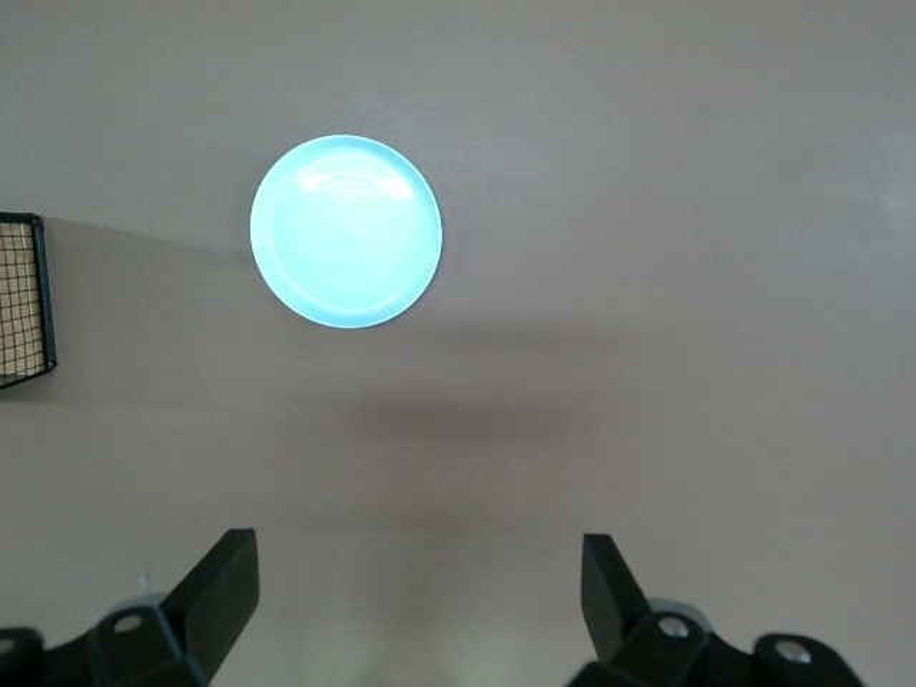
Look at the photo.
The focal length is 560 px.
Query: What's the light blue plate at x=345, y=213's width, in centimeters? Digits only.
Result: 18.8
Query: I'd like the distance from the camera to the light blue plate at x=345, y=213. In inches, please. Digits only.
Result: 21.7
